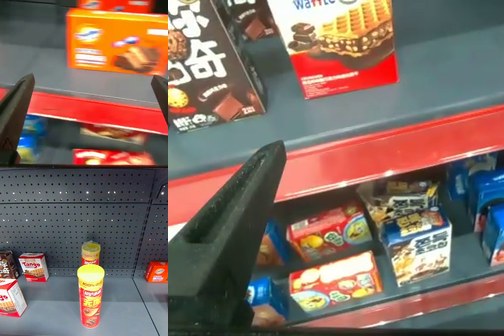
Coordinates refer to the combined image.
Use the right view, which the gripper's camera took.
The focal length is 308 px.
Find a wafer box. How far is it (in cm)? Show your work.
Position in the image: (338, 42)
Endpoints: (286, 49), (393, 41)
Apparent size = √((393 − 286)² + (49 − 41)²) = 107 px
True size ≈ 9.5 cm
Depth = focal length × true size / apparent size = 308 × 9.5 / 107 = 27.3 cm
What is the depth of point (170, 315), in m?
0.06
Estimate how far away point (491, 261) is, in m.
0.57
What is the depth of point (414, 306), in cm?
57.6
